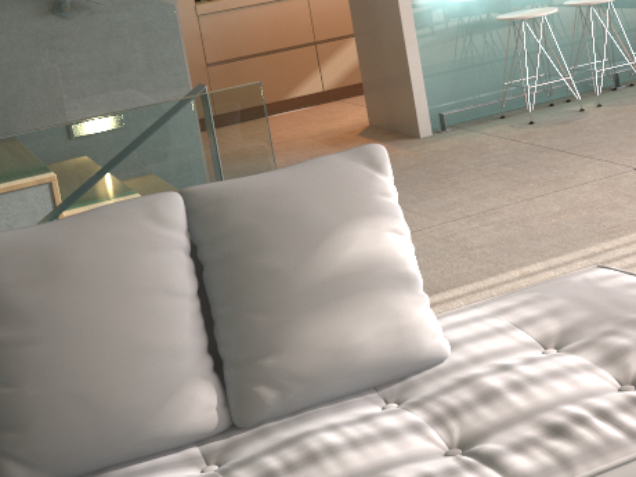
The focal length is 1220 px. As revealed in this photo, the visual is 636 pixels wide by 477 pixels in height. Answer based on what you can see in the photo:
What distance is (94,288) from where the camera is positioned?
2451 millimetres

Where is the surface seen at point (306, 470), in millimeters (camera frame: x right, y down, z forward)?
(-17, 411, 2306)

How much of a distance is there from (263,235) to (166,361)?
1.02ft

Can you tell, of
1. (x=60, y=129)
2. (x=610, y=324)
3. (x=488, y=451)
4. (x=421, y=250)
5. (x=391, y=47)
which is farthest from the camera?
(x=391, y=47)

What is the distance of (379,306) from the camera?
8.56 ft

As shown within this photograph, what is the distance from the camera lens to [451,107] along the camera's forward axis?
24.3 ft

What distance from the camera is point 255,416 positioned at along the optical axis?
2571 millimetres

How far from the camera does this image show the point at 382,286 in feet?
8.57

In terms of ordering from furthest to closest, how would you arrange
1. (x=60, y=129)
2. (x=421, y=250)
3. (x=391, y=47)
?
(x=391, y=47), (x=421, y=250), (x=60, y=129)

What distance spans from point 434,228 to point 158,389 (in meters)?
2.89

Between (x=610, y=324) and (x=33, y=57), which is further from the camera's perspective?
(x=33, y=57)

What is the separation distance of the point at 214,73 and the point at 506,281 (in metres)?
4.82

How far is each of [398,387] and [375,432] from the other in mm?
260

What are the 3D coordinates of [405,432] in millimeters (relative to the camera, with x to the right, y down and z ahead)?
(168, 360, 2391)

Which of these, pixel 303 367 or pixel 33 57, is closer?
pixel 303 367

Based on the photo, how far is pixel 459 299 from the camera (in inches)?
170

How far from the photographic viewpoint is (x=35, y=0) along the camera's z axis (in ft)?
16.5

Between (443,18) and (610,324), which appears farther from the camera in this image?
(443,18)

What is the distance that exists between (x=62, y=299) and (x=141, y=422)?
0.93 feet

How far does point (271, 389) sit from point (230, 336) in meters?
0.13

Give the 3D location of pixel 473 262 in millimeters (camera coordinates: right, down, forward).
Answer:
(591, 90, 4689)

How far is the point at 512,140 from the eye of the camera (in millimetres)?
6691

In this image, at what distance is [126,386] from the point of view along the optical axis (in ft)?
8.07
